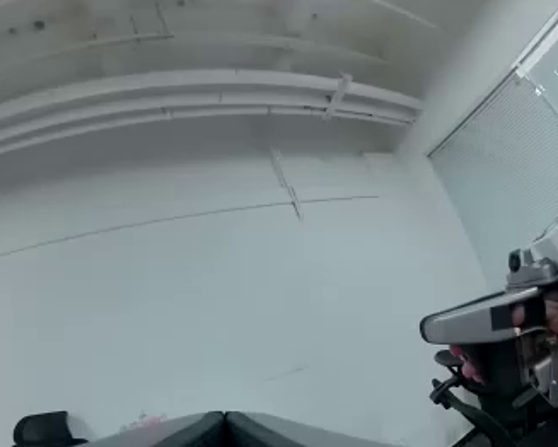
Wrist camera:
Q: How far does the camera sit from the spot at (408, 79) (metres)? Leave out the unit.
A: 2.27
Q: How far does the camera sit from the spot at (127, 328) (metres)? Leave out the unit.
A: 1.12
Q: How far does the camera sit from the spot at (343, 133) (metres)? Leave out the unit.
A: 2.56
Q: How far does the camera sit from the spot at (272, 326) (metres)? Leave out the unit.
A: 1.38
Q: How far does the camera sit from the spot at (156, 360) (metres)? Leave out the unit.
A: 1.08
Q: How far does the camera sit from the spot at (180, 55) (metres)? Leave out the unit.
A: 1.61
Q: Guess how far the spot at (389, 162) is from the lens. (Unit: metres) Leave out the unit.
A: 2.54
